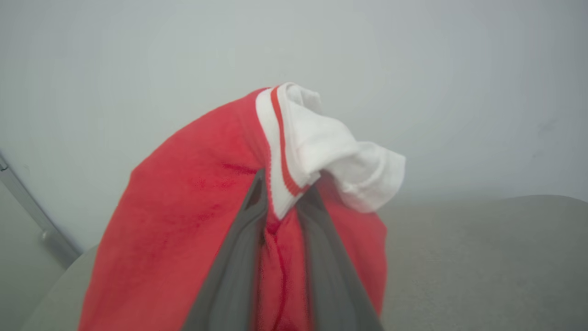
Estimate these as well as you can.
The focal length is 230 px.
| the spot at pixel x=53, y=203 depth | 0.570 metres |
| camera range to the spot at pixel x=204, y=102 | 0.471 metres |
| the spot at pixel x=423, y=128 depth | 0.546 metres |
